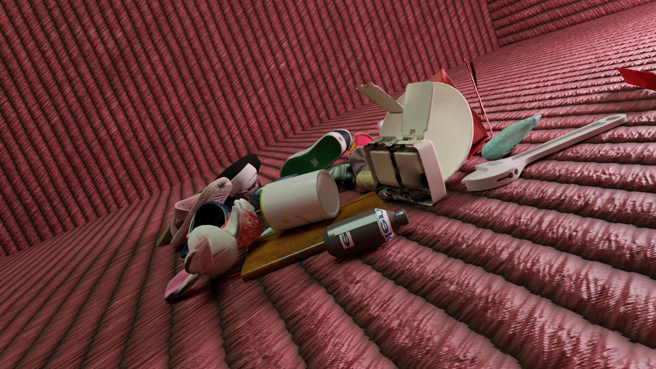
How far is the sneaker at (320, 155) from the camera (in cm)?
116.8
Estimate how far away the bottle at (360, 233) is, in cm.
60.9
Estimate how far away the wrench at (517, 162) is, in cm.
68.8
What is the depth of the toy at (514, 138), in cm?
73.7
